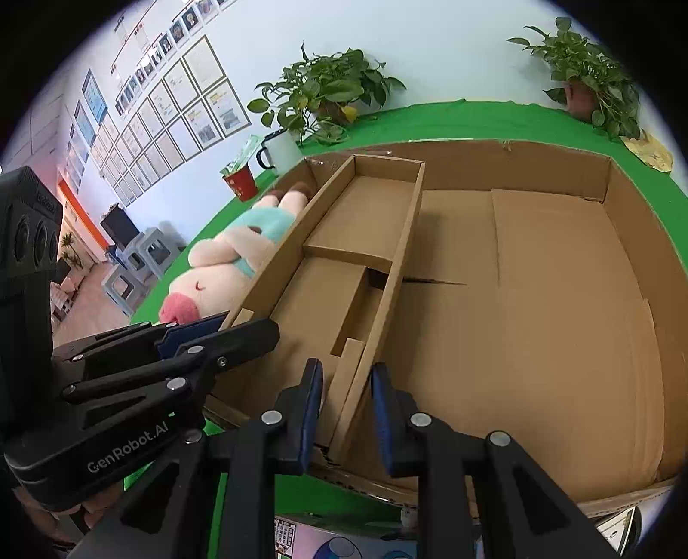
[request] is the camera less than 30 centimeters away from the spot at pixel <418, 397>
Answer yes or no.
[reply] Yes
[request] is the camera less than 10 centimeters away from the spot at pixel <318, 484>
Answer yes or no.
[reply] No
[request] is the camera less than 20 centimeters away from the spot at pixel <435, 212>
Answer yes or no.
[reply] No
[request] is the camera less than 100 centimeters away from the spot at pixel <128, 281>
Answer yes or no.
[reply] No
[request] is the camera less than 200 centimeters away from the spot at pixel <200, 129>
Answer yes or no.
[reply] Yes
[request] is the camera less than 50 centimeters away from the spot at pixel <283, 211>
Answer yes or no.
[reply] Yes
